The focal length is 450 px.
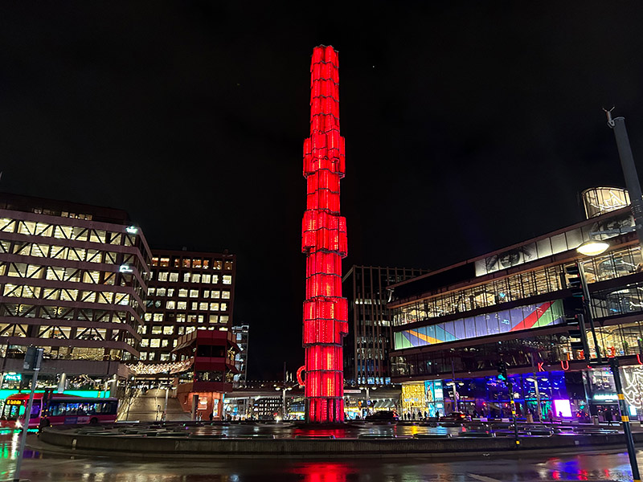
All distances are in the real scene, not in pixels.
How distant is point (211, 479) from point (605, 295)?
55.5 metres

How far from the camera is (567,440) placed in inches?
1021

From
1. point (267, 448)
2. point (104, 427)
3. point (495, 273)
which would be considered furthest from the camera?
point (495, 273)

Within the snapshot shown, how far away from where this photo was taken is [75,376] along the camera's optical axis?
249 feet

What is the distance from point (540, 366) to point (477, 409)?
4136 cm

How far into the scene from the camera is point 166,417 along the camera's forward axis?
66.7 m

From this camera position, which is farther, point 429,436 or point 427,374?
point 427,374

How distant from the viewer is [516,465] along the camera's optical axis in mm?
19438

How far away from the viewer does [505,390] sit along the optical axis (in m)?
68.4

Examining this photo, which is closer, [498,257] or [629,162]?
[629,162]

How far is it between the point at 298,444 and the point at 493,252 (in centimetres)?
5967

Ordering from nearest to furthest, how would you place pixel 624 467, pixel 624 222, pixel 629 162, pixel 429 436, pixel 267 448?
pixel 629 162 → pixel 624 467 → pixel 267 448 → pixel 429 436 → pixel 624 222

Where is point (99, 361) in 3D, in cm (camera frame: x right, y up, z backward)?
(-3802, -2069, -7738)

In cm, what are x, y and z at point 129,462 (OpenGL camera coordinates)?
(-880, -1012, -2067)

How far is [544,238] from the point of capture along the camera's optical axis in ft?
220

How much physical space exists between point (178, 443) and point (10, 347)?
67.9 metres

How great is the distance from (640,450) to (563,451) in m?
4.26

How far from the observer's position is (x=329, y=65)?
58781 mm

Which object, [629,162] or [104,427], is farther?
[104,427]

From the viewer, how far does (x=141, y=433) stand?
101ft

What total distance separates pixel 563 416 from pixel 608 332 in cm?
1205

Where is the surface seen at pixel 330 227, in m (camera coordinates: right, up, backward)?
(1.06, 1.52, -51.81)

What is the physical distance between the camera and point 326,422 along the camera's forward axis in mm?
46625
